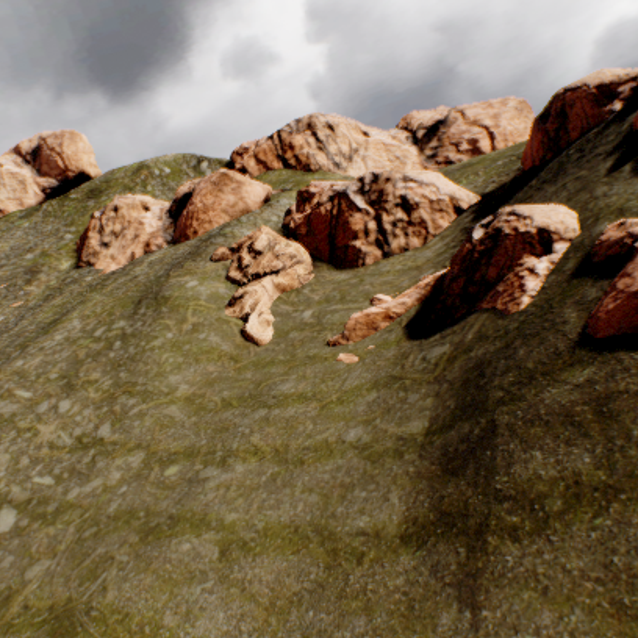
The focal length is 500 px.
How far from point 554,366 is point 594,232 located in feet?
18.5

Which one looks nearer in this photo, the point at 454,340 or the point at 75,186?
the point at 454,340

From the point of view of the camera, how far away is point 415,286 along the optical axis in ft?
78.5

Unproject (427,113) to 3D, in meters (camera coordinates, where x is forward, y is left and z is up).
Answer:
(65.98, -13.62, 26.57)

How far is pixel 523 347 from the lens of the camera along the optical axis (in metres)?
13.0

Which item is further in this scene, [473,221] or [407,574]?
[473,221]

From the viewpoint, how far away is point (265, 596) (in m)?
10.5

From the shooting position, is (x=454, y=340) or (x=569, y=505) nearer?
(x=569, y=505)

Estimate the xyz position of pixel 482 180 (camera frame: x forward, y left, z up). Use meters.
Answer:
(38.38, -11.82, 10.28)

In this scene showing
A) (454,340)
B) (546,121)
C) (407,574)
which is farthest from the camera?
(546,121)

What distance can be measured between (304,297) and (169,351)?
330 inches

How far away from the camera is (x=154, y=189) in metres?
65.4

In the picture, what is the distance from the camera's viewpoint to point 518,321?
47.0 feet

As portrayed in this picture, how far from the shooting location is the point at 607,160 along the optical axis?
1895cm

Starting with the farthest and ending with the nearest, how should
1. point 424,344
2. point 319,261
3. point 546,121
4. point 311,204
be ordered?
point 311,204, point 319,261, point 546,121, point 424,344

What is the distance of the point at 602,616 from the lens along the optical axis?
720 centimetres

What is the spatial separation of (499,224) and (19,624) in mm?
18514

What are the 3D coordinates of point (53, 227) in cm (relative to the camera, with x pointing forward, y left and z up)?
(6239, 3509, 1217)

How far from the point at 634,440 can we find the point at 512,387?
318 cm

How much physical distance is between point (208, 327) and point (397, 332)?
34.8 ft

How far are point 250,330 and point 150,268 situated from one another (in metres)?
16.0

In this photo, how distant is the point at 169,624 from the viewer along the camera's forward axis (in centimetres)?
1049

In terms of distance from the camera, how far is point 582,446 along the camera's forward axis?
9439 millimetres
